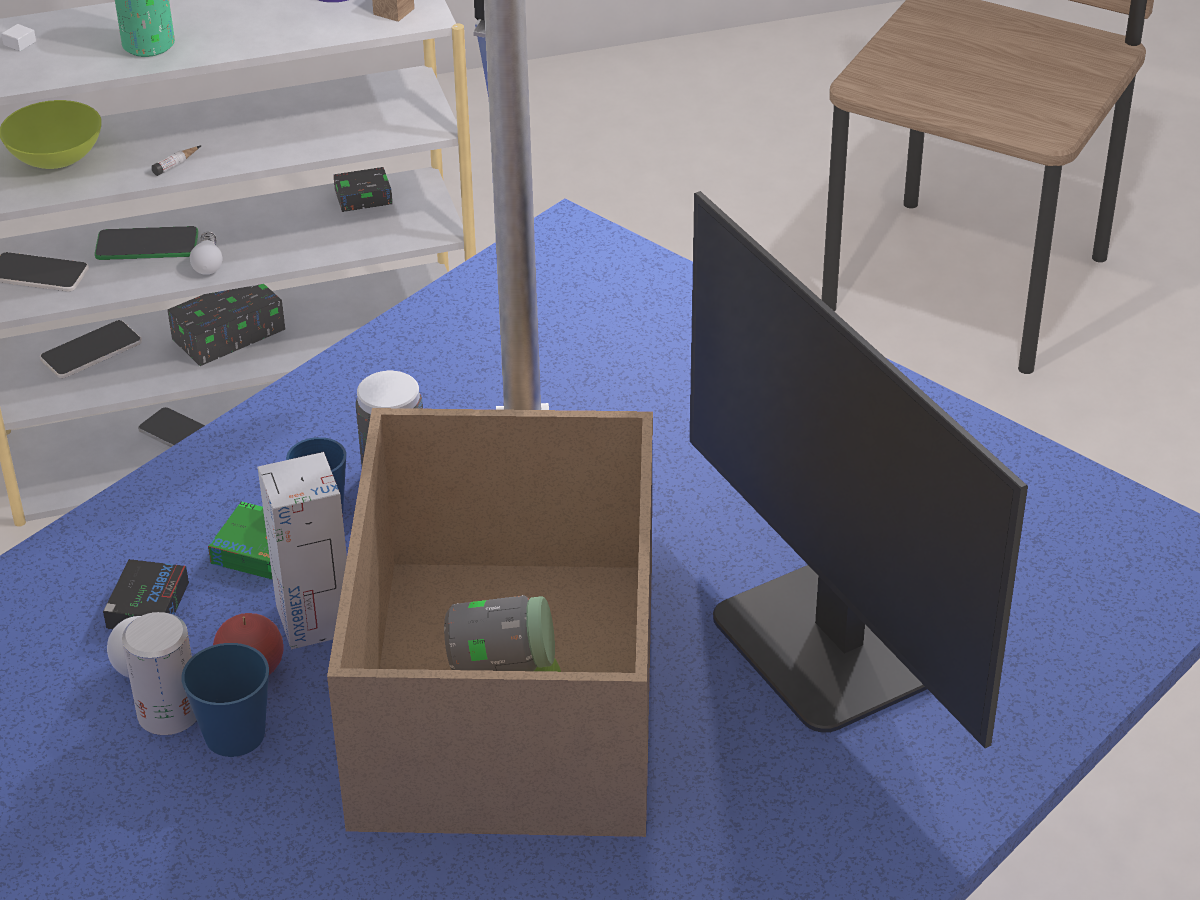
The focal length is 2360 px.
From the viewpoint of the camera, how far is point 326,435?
2833 mm

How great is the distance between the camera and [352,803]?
2331 millimetres

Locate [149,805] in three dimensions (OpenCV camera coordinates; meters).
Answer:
(-0.455, 0.359, 2.387)

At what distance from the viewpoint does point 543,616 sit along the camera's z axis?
7.797ft

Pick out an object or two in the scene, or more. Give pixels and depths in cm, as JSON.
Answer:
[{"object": "box", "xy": [304, 545], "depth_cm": 246.9}, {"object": "can", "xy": [159, 672], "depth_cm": 239.6}]

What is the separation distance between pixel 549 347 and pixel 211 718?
0.772 m

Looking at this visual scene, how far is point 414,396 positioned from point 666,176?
204.1 centimetres

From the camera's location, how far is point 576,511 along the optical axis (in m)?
2.594

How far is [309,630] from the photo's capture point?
8.353ft

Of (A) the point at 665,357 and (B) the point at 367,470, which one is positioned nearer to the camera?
(B) the point at 367,470

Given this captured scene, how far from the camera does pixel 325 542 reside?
247.6 cm

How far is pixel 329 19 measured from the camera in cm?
353.8

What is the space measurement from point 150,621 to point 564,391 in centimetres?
68.0

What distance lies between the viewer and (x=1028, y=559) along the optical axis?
2.654 metres

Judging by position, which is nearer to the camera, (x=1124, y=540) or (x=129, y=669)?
(x=129, y=669)

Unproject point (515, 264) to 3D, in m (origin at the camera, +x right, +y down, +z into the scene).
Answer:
(-0.089, -0.195, 2.478)

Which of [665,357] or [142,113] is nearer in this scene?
[665,357]

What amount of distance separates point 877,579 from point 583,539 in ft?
1.253
